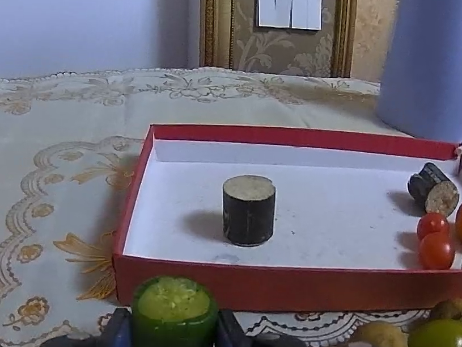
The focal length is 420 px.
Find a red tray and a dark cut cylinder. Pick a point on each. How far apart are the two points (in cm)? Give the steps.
Red tray: at (342, 246), depth ≈ 26.8 cm
Dark cut cylinder: at (248, 195), depth ≈ 25.3 cm
Offset across the image ≈ 7.6 cm
Depth offset = 26.8 - 25.3 = 1.5 cm
Distance = √(offset across the image² + depth offset²) = √(7.6² + 1.5²) = 7.7 cm
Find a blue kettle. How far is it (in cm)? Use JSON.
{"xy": [436, 92], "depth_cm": 42.4}
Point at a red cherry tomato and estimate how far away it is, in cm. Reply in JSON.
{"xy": [430, 223], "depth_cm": 25.3}
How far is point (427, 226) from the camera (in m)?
0.254
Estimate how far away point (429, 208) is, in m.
0.292
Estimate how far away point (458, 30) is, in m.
0.380
